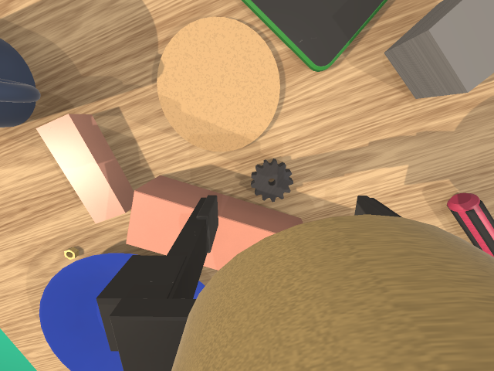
Move the jaws to point at the nut: how far each way? No need to be exact. Answer: left by 191 mm / down by 71 mm
Estimate the distance between the fingertips and the spot at pixel (x=7, y=267). No need to be exact. Answer: about 283 mm
Is the cube seen at (x=447, y=49) positioned to the left or right of the gripper in this frame? Answer: right
how much left or right till im lined up with the gear
No need to be exact. Answer: left by 4 mm
Right or left: which way to slide the gripper toward the coaster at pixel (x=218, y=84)? Answer: left
